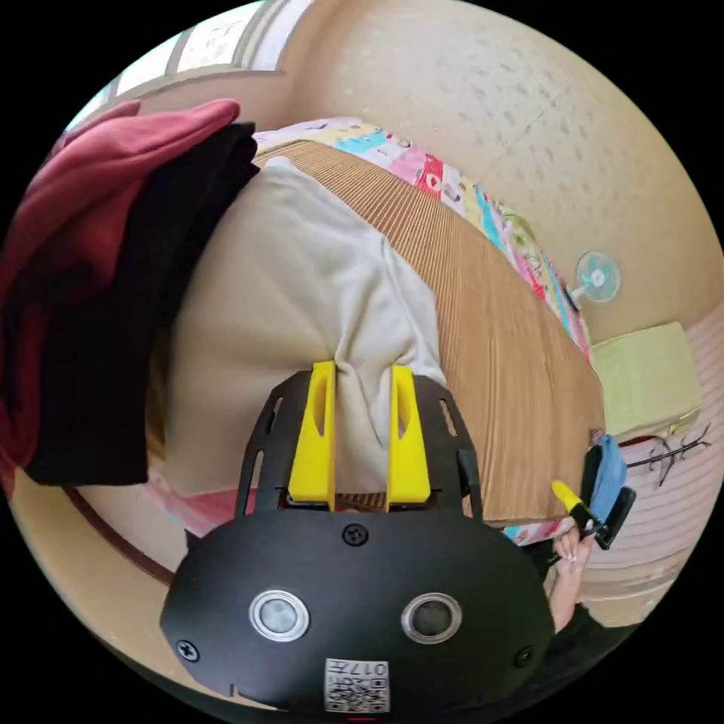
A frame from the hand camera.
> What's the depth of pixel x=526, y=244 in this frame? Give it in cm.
81.4
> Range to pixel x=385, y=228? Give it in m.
0.366
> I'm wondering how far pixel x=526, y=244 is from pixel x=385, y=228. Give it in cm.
101.3
